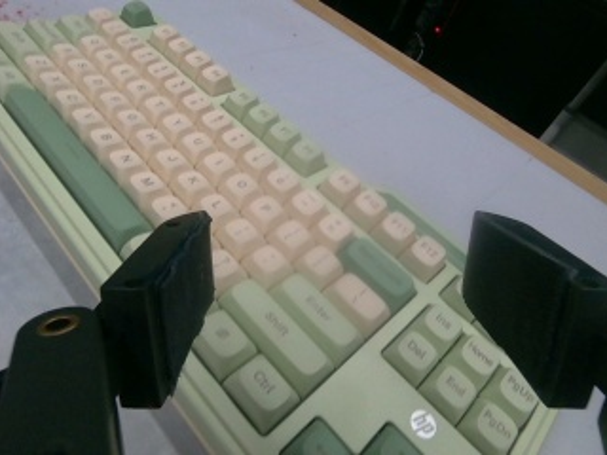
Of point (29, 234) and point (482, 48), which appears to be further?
point (482, 48)

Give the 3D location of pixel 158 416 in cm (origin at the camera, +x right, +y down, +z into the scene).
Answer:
(-5.4, 7.1, 15.4)

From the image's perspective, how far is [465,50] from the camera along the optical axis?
1.62 m

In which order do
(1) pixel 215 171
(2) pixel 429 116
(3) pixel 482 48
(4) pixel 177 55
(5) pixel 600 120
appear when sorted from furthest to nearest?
(3) pixel 482 48
(5) pixel 600 120
(2) pixel 429 116
(4) pixel 177 55
(1) pixel 215 171

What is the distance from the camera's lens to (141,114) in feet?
0.77

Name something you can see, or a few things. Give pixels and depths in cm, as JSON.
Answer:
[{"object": "keyboard", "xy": [190, 143], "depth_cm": 21.9}]

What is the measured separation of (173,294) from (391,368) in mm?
117

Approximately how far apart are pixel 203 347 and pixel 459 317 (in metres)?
0.11

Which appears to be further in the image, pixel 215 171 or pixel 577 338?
pixel 215 171

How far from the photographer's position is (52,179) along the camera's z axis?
0.19m

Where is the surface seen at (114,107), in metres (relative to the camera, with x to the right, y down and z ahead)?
(-0.102, -0.065, 0.224)

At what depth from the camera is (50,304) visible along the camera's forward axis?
172 millimetres

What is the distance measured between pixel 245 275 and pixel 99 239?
6.4cm

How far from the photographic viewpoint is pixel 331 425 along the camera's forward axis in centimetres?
14.5

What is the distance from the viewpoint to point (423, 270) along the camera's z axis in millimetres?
195

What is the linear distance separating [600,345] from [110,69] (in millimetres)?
274

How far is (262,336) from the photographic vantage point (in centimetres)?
15.6

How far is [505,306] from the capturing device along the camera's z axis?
3.38 inches
